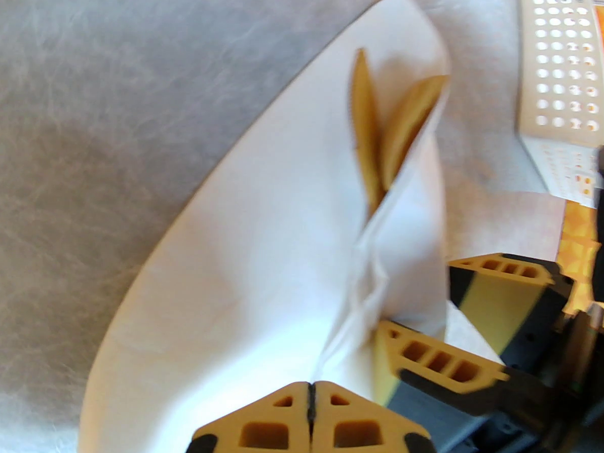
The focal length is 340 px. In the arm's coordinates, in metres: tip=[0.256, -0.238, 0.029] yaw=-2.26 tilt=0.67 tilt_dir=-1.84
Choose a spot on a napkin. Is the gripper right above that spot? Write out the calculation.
Napkin: pixel (259, 253)
Where the gripper would land: (246, 346)
Error right in the picture ≈ 0.006 m
Error up in the picture ≈ 0.032 m
Picture right, in the arm's axes = (cos(yaw), sin(yaw)) = (cos(-2.26), sin(-2.26)) = (-0.636, -0.772)
Picture up, in the arm's axes = (-sin(yaw), cos(yaw)) = (0.772, -0.636)
Move = error right × picture right + error up × picture up = 0.006 × (-0.636, -0.772) + 0.032 × (0.772, -0.636) = (0.021, -0.025) m
Goal = tip + move = (0.256, -0.238) + (0.021, -0.025) = (0.277, -0.263) m
Distance to move = √(0.021² + (-0.025)²) = 0.033 m
Lined up (within 0.02 m)? 0.033 ≥ 0.02, so no
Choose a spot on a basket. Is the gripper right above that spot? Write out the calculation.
Basket: pixel (557, 50)
Where the gripper would land: (246, 346)
Error right in the picture ≈ 0.251 m
Error up in the picture ≈ 0.164 m
Picture right, in the arm's axes = (cos(yaw), sin(yaw)) = (cos(-2.26), sin(-2.26)) = (-0.636, -0.772)
Picture up, in the arm's axes = (-sin(yaw), cos(yaw)) = (0.772, -0.636)
Move = error right × picture right + error up × picture up = 0.251 × (-0.636, -0.772) + 0.164 × (0.772, -0.636) = (-0.033, -0.298) m
Goal = tip + move = (0.256, -0.238) + (-0.033, -0.298) = (0.223, -0.536) m
Distance to move = √((-0.033)² + (-0.298)²) = 0.300 m
Lined up (within 0.02 m)? 0.300 ≥ 0.02, so no
